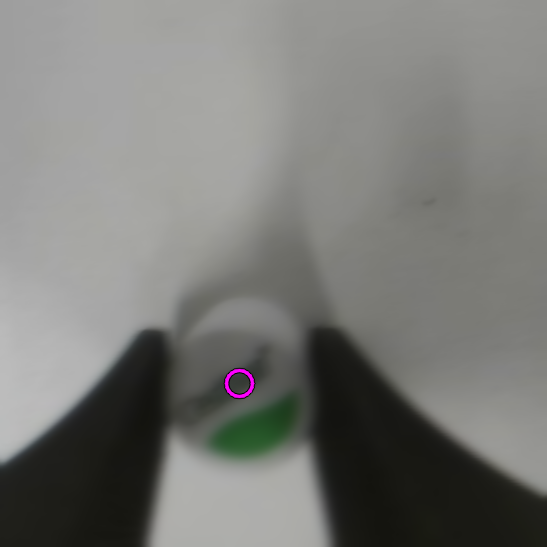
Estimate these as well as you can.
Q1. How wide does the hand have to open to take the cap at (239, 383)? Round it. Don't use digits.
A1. three centimetres

